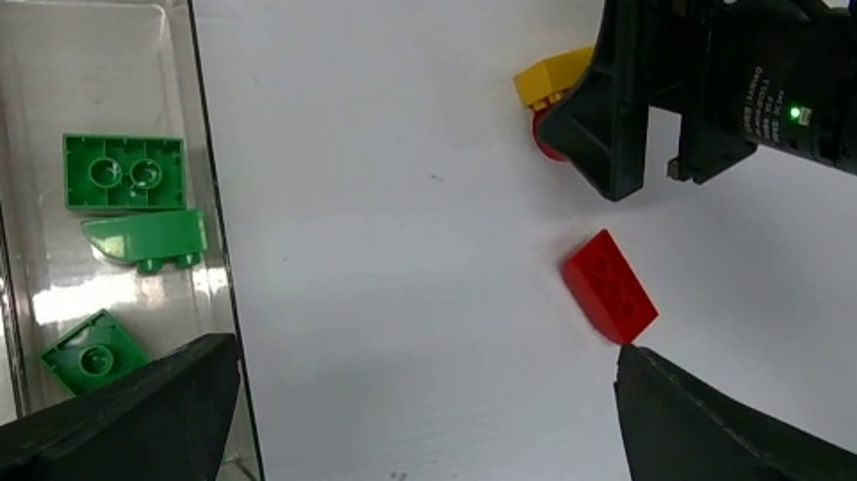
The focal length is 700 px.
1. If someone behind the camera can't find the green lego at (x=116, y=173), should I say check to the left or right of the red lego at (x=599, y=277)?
Left
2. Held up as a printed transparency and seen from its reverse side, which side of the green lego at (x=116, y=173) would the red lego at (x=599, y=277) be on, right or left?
Left
